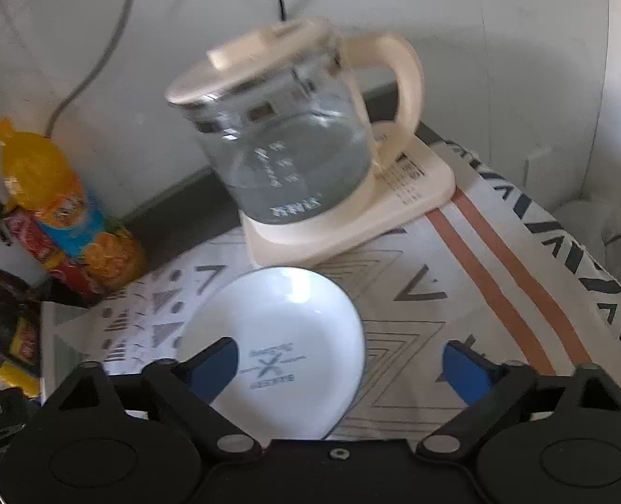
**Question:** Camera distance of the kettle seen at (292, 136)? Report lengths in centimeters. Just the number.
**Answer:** 25.6

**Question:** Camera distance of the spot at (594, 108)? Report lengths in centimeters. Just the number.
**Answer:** 57.6

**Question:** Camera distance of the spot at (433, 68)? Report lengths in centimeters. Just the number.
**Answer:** 44.5

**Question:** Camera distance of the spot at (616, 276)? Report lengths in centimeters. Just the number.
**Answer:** 62.5

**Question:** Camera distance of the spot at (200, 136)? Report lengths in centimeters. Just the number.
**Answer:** 27.5

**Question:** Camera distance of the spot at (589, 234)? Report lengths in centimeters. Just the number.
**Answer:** 66.4

